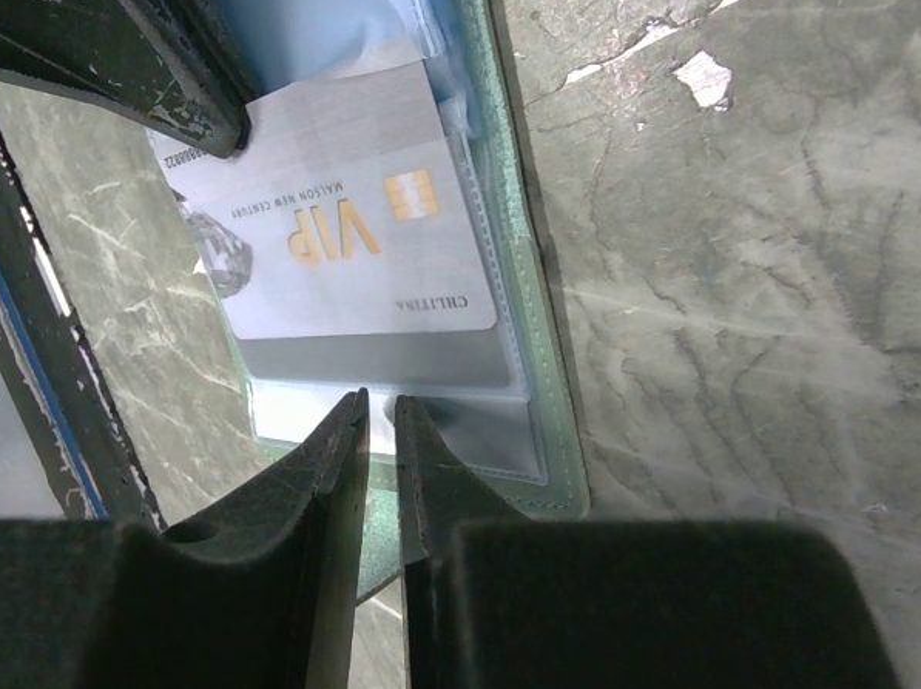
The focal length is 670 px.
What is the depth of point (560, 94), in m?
0.109
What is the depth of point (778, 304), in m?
0.097
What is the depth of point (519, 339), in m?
0.126
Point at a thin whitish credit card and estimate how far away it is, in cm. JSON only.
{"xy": [329, 219], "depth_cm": 14.1}
